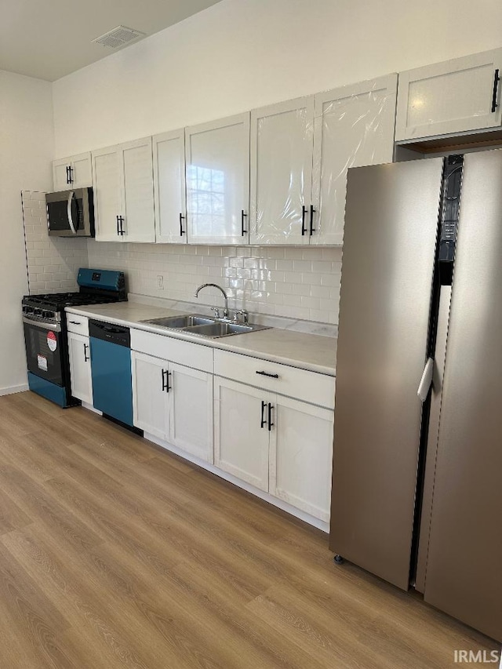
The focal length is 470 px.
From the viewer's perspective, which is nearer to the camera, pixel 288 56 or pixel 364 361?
pixel 364 361

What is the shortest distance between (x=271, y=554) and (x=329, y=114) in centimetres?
227

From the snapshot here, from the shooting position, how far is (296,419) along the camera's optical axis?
2.49 meters

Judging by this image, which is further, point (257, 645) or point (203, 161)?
point (203, 161)

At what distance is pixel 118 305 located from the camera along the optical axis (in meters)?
4.40

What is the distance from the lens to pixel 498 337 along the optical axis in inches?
64.9

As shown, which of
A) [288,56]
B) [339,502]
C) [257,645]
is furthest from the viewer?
[288,56]

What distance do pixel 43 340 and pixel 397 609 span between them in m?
3.69

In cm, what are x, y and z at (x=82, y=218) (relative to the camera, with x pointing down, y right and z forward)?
(-105, -153, 430)

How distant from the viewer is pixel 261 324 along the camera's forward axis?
344 centimetres

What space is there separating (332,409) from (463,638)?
1.04 meters

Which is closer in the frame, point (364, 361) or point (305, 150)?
point (364, 361)

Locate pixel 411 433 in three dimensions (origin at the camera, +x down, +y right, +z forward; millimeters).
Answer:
(401, 651, 1925)

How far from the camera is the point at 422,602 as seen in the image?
81.1 inches

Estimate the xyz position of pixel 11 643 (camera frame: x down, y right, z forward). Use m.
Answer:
(1.20, -0.93, 1.84)

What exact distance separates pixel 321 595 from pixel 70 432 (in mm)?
2527

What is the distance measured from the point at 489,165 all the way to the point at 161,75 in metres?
2.88

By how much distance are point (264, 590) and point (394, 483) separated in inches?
30.2

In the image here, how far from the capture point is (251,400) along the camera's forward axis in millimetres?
2719

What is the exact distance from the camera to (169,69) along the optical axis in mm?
3570

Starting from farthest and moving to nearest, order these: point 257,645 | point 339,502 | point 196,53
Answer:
1. point 196,53
2. point 339,502
3. point 257,645

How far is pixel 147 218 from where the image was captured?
3.70 metres

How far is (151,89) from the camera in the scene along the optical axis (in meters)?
3.74
